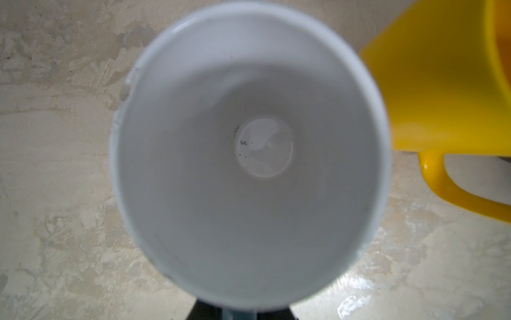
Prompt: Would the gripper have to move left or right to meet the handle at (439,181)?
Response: right

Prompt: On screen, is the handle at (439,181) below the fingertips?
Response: no

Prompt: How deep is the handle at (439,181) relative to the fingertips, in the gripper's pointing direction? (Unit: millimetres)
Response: 37

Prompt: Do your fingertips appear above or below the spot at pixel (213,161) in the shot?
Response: below

